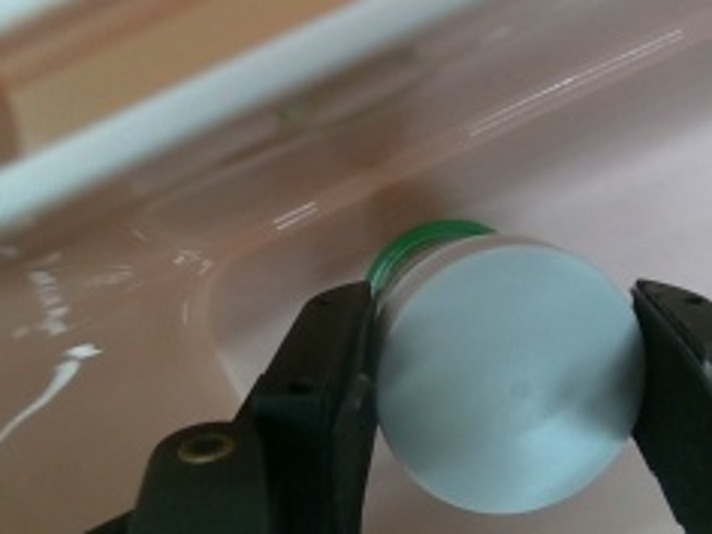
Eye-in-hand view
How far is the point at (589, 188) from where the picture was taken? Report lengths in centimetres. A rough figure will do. 16cm
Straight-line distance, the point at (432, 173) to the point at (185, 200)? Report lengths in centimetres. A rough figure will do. 6cm
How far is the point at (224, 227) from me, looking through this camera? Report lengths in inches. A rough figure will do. 7in
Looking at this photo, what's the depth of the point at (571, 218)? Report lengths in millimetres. 160mm
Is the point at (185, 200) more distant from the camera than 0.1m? yes
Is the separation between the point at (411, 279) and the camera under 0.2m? yes
